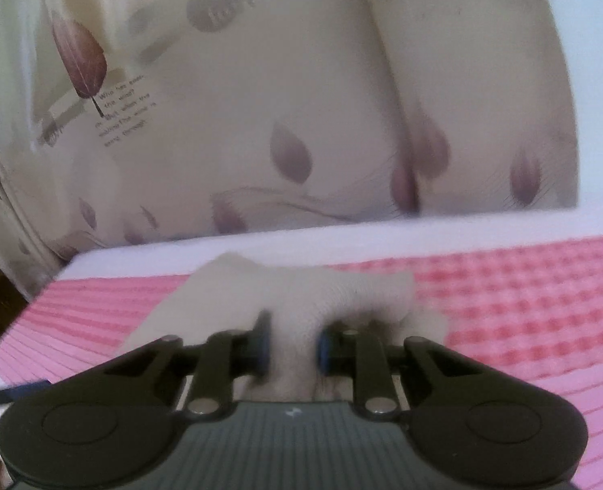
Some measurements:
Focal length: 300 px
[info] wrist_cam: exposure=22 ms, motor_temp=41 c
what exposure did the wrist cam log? 22 ms
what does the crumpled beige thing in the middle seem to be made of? soft fabric
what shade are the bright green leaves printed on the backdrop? the printed leaves aren't green, they're a dull purplish brown.
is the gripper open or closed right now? mostly closed, pinching something
Range to the bedspread near column 518, row 299? Report lengths in millimetres. Somewhere near 223 millimetres.
Let me know the depth of the surface at column 216, row 192. Report lengths in millimetres. Around 447 millimetres.
